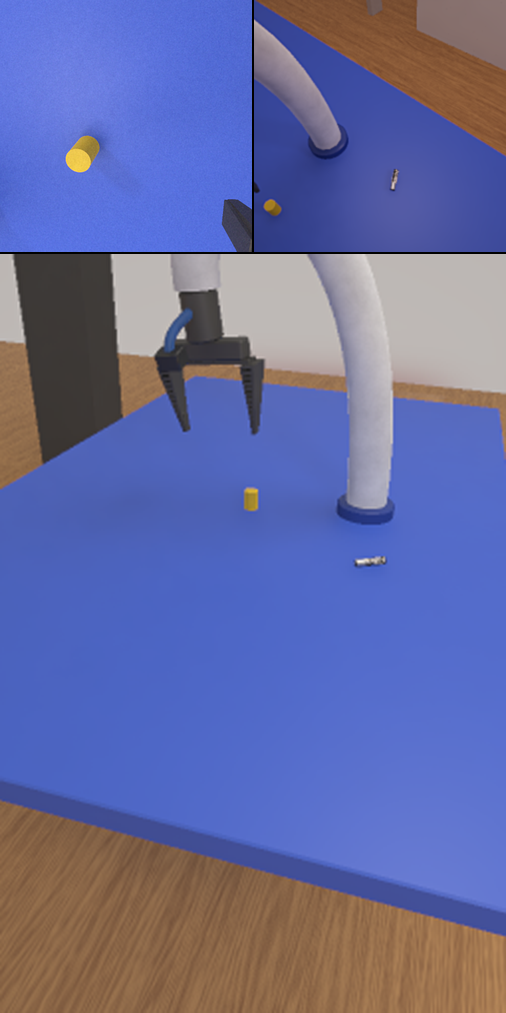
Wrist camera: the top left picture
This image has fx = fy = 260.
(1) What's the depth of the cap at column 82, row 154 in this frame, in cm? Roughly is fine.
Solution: ~22 cm
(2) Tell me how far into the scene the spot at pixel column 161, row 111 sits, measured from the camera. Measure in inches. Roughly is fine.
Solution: ~9 in
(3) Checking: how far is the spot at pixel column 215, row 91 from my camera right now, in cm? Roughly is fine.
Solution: ~21 cm
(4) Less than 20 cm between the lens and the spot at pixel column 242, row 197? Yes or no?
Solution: no
